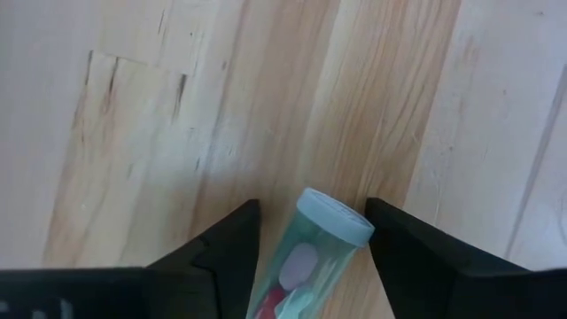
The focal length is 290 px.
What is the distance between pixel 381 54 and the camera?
0.106m

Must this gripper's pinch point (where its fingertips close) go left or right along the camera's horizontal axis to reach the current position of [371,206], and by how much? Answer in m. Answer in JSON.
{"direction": "right", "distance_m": 0.020}

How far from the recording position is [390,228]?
85mm

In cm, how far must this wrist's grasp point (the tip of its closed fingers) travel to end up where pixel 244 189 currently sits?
2.8

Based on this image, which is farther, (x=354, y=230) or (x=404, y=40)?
(x=404, y=40)

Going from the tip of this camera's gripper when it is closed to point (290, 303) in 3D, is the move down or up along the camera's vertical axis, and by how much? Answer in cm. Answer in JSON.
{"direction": "down", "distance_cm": 2.6}

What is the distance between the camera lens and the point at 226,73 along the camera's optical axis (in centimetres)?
10.8

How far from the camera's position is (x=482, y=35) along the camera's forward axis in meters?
0.105

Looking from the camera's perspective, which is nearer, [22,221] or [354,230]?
[354,230]

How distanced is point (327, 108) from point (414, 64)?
0.119ft

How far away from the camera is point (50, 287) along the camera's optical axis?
3.6 cm

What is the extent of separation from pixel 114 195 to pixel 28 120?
0.044m

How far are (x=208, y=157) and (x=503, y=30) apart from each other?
0.392ft

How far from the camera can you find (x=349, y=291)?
0.111m

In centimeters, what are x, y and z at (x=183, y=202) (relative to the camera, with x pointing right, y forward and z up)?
(-4.0, 11.0, -1.5)

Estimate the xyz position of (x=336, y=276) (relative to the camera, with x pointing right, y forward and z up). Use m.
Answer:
(0.016, 0.093, -0.037)

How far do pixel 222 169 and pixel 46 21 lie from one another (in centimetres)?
8.7

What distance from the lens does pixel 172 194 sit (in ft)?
0.362

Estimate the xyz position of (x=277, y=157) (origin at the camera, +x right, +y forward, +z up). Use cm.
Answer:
(-0.3, 10.9, 0.2)

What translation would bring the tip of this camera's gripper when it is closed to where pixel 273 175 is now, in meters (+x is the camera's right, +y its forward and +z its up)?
(-0.015, 0.000, 0.014)

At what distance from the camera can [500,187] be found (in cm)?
10.8

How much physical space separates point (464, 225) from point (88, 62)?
15.7 centimetres

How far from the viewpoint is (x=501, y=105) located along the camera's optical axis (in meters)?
0.106

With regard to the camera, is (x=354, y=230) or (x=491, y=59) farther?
(x=491, y=59)

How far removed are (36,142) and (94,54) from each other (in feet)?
0.135
